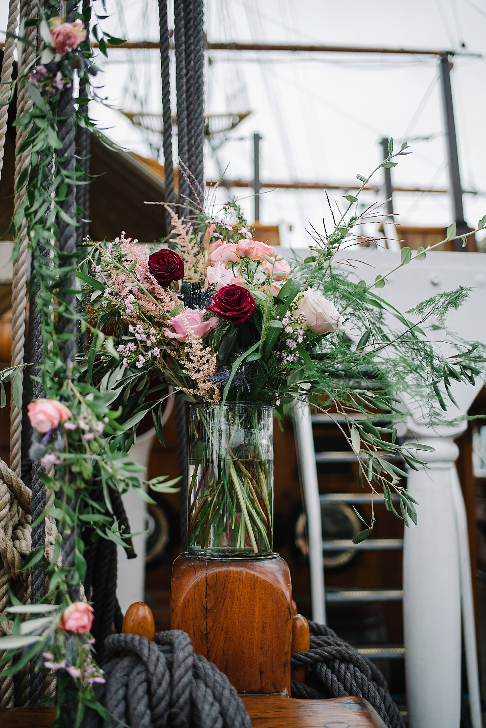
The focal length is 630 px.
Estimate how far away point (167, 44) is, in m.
1.419
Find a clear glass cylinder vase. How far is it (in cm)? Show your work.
Location: (231, 480)
Edges: (229, 557), (231, 402)
Span in pixels = √((231 − 229)² + (557 − 402)²) = 155 px
Actual span ≈ 28.2 cm
Distance from the camera = focal length × actual span ÷ span in pixels = 630 × 28.2 ÷ 155 = 114.6 cm
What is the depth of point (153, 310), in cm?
111.4
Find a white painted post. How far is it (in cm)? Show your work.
Location: (311, 506)
Edges: (302, 402), (320, 622)
Span in pixels = √((320 − 302)² + (622 − 402)²) = 221 px
Actual span ≈ 74.4 cm
Distance from the camera = focal length × actual span ÷ span in pixels = 630 × 74.4 ÷ 221 = 212.1 cm
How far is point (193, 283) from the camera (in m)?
1.200
